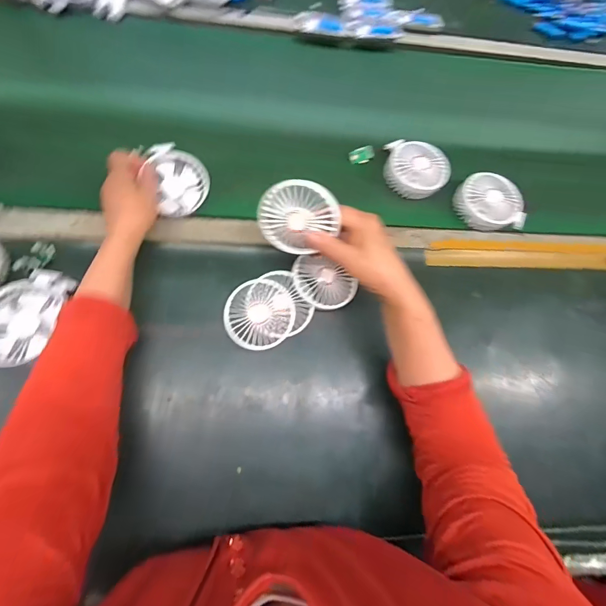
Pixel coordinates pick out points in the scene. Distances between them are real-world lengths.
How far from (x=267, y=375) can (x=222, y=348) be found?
6.6cm

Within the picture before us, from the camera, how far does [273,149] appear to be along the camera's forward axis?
2.340ft

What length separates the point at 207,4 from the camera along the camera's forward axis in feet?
1.944

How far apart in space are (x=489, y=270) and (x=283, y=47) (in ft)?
1.739

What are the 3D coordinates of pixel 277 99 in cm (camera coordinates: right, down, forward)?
(-5.1, -39.4, 67.2)

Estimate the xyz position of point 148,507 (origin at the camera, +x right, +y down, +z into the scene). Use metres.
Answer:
(-0.163, 0.211, 0.404)

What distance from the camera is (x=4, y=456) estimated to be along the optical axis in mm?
282

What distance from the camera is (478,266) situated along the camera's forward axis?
567 millimetres

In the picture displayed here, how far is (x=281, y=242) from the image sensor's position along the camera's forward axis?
43.6cm

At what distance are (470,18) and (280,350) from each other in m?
0.771

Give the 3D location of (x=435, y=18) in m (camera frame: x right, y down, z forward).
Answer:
(0.253, -0.548, 0.670)

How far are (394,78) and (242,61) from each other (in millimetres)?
279

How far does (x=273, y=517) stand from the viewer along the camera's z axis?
442 millimetres

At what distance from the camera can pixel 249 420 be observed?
0.462m

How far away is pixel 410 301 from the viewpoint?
396 mm

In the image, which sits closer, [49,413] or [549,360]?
[49,413]

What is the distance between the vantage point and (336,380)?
1.595 feet

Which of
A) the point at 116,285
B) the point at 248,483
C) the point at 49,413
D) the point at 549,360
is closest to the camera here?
the point at 49,413

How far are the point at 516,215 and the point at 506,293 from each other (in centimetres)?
11.9

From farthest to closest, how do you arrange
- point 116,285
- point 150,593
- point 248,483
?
1. point 248,483
2. point 116,285
3. point 150,593

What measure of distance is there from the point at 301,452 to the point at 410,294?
22.7 centimetres

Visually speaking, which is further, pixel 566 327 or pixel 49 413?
pixel 566 327

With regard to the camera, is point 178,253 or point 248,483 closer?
point 248,483
